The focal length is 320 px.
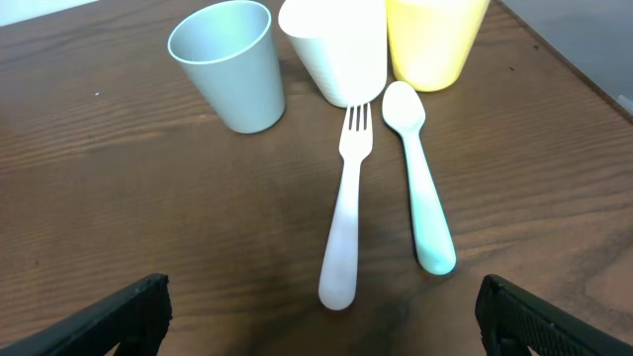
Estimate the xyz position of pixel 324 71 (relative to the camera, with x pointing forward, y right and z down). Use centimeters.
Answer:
(24.1, 0.5, -8.0)

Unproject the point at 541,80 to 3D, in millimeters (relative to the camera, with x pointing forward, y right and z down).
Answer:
(265, 186, -82)

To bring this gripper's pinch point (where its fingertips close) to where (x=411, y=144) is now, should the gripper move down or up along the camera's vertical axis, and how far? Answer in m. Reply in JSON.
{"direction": "up", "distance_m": 0.059}

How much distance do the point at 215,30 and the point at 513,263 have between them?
0.894 ft

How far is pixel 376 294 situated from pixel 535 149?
6.13 inches

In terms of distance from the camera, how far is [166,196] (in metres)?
0.257

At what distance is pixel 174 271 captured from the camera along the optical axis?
0.717 feet

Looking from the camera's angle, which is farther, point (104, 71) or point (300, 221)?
point (104, 71)

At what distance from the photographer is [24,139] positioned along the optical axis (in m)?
0.329

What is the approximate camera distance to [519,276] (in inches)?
7.21

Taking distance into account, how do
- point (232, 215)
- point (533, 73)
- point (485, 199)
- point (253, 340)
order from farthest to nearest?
1. point (533, 73)
2. point (232, 215)
3. point (485, 199)
4. point (253, 340)

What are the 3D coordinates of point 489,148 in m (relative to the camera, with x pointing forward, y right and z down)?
(0.235, 0.126, -0.022)

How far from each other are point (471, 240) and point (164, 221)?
0.711ft

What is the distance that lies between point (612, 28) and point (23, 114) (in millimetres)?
602

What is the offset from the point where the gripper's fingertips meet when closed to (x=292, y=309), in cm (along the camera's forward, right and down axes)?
(9.8, -1.5, 4.5)

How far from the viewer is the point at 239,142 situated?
0.913 ft

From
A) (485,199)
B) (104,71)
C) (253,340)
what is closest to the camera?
(253,340)

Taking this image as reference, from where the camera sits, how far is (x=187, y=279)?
21.4 cm

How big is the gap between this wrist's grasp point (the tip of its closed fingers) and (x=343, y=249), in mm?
107

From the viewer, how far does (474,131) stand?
24.6 cm

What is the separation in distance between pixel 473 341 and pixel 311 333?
88mm

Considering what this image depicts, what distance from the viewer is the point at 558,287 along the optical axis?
0.580 ft

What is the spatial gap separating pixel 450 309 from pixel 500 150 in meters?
0.123

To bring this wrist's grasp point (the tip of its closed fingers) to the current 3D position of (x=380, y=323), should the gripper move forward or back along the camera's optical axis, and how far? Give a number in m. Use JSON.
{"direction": "forward", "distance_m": 0.085}

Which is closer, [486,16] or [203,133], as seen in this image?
[203,133]

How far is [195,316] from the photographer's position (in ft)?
0.652

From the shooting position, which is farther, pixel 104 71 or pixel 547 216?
pixel 104 71
